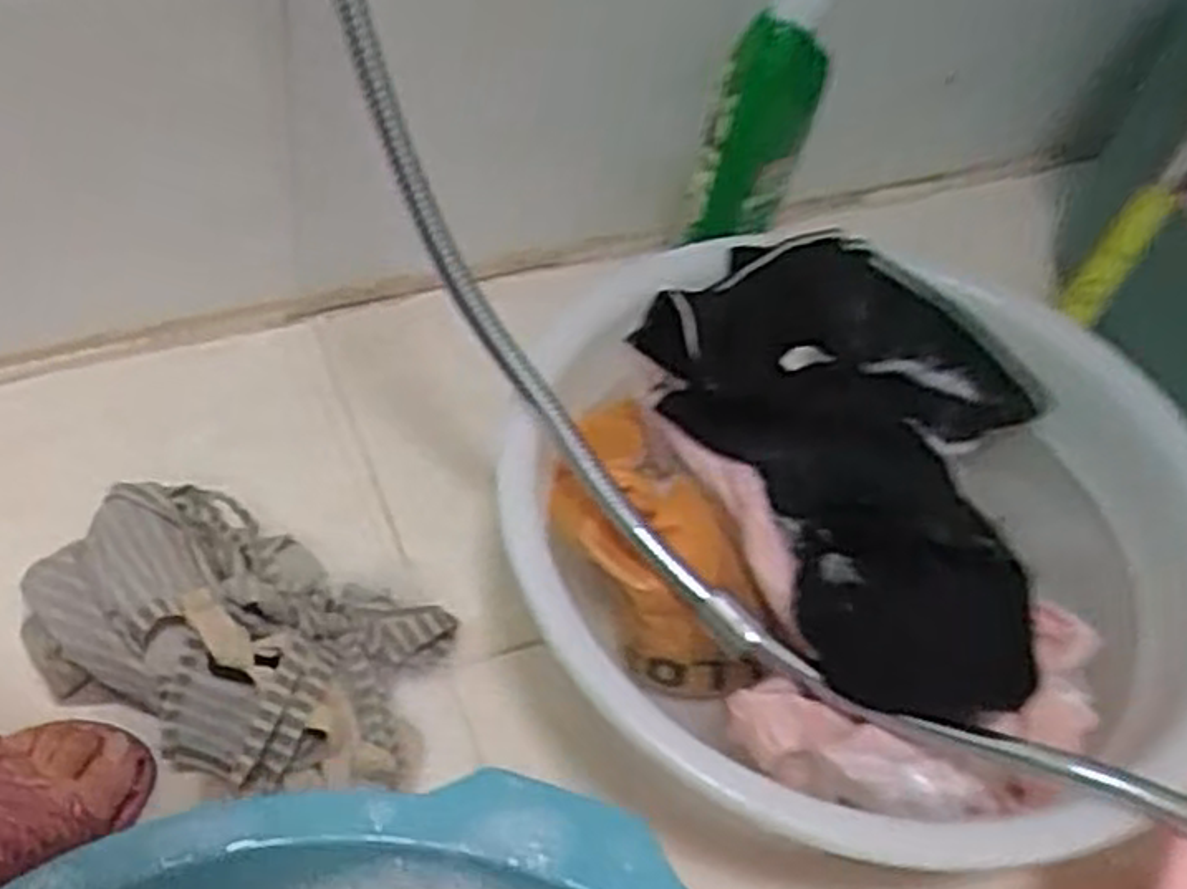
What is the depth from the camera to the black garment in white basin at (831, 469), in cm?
57.1
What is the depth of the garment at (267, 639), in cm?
60.8
